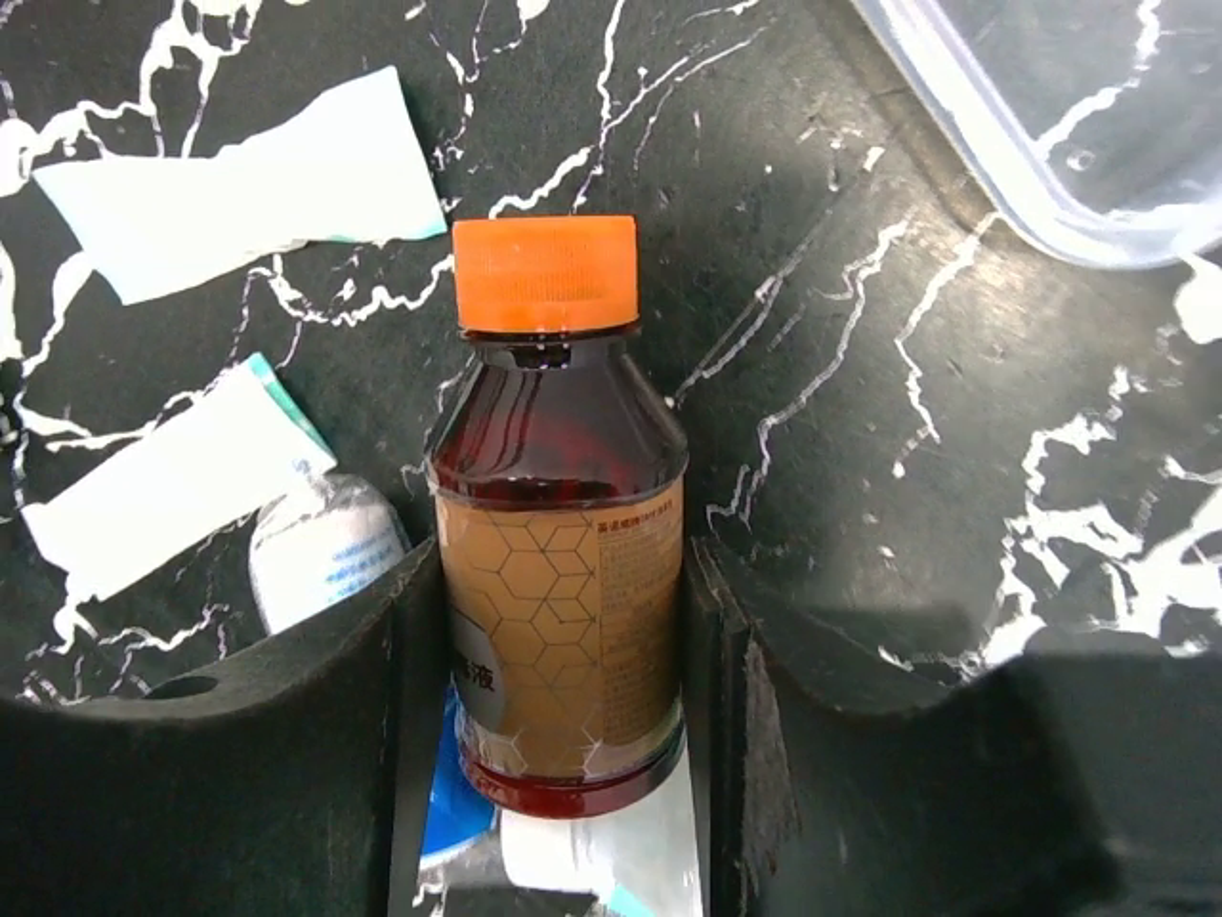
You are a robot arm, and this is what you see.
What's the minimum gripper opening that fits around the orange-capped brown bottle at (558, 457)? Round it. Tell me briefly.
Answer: 4 centimetres wide.
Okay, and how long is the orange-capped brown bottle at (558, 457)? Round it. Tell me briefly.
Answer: 10 centimetres, roughly.
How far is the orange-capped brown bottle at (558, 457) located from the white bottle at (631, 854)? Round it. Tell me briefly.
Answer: Roughly 8 centimetres.
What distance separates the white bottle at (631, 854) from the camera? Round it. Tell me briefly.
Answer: That's 14 centimetres.
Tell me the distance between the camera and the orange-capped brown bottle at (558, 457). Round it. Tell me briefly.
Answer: Close to 11 centimetres.
